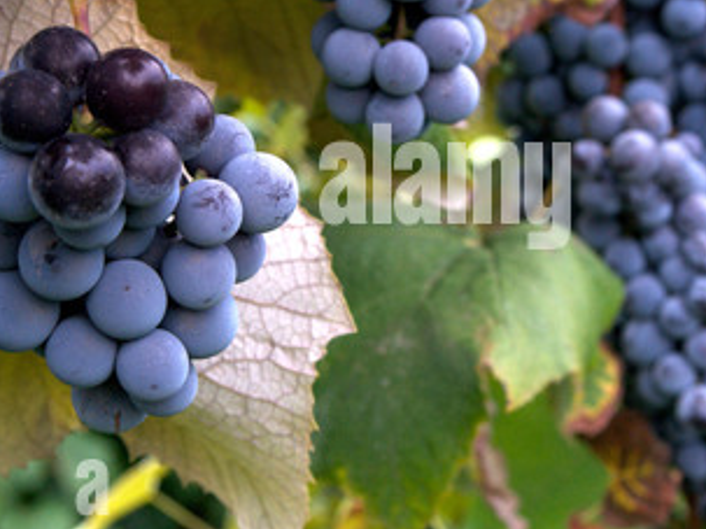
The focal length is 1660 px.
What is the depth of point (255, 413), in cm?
32.7
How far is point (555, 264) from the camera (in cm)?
43.2
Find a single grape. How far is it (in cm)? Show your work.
Pixel: (75, 182)
Endpoints: (33, 161), (119, 203)
Apparent span = √((119 - 33)² + (203 - 161)²) = 96 px
True span ≈ 1.6 cm
Distance = focal length × true span / apparent span = 1660 × 1.6 / 96 = 27.7 cm
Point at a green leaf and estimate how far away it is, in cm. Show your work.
Pixel: (443, 350)
Endpoints: (325, 476), (572, 241)
Apparent span = √((572 - 325)² + (476 - 241)²) = 341 px
True span ≈ 8.5 cm
Distance = focal length × true span / apparent span = 1660 × 8.5 / 341 = 41.4 cm
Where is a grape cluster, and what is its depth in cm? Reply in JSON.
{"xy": [688, 175], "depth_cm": 45.0}
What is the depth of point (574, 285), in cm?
43.2
